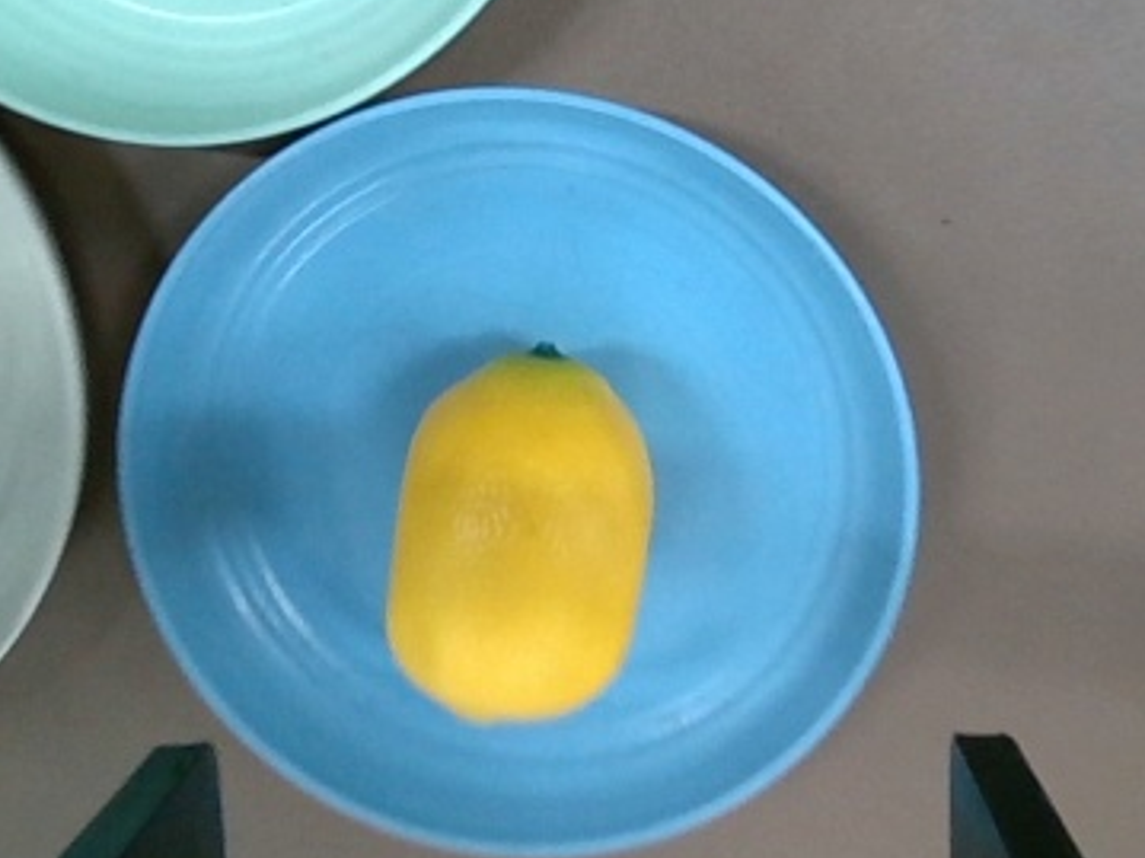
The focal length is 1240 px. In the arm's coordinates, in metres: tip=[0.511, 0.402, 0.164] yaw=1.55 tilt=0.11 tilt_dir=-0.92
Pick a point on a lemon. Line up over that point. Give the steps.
Lemon: pixel (527, 473)
Where the gripper would land: (670, 435)
Offset right in the picture ≈ -0.027 m
Offset up in the picture ≈ 0.004 m
Picture right, in the arm's axes = (cos(yaw), sin(yaw)) = (cos(1.55), sin(1.55)) = (0.021, 1.000)
Picture up, in the arm's axes = (-sin(yaw), cos(yaw)) = (-1.000, 0.021)
Move = offset right × picture right + offset up × picture up = -0.027 × (0.021, 1.000) + 0.004 × (-1.000, 0.021) = (-0.005, -0.027) m
Target = tip + move = (0.511, 0.402) + (-0.005, -0.027) = (0.506, 0.375) m
Length of the move = √((-0.005)² + (-0.027)²) = 0.027 m
Lined up already (within 0.02 m)? 0.027 ≥ 0.02, so no
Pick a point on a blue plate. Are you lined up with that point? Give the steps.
Blue plate: pixel (438, 234)
Where the gripper would land: (670, 435)
Offset right in the picture ≈ -0.057 m
Offset up in the picture ≈ 0.052 m
Picture right, in the arm's axes = (cos(yaw), sin(yaw)) = (cos(1.55), sin(1.55)) = (0.021, 1.000)
Picture up, in the arm's axes = (-sin(yaw), cos(yaw)) = (-1.000, 0.021)
Move = offset right × picture right + offset up × picture up = -0.057 × (0.021, 1.000) + 0.052 × (-1.000, 0.021) = (-0.053, -0.056) m
Target = tip + move = (0.511, 0.402) + (-0.053, -0.056) = (0.458, 0.346) m
Length of the move = √((-0.053)² + (-0.056)²) = 0.077 m
Lined up (within 0.02 m)? 0.077 ≥ 0.02, so no
